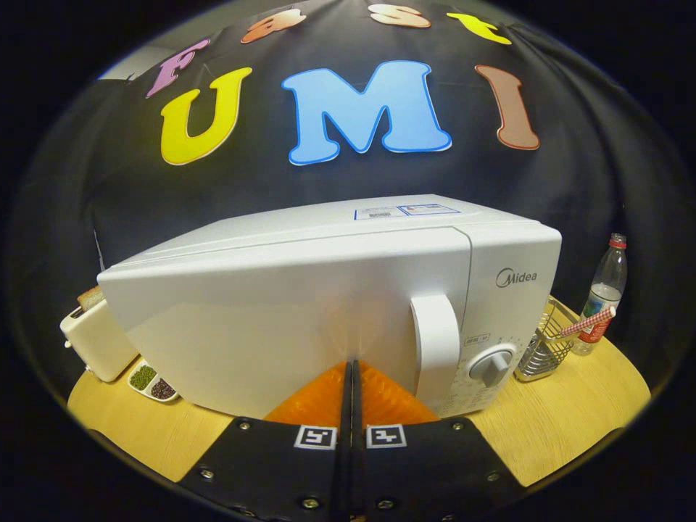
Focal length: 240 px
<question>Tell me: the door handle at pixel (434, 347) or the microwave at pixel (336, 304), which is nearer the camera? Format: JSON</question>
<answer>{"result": "door handle"}</answer>
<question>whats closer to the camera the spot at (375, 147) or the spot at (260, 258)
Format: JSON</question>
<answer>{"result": "spot at (260, 258)"}</answer>
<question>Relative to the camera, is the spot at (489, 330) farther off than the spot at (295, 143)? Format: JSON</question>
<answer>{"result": false}</answer>
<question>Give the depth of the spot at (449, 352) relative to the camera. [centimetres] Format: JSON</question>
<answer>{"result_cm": 9.8}</answer>
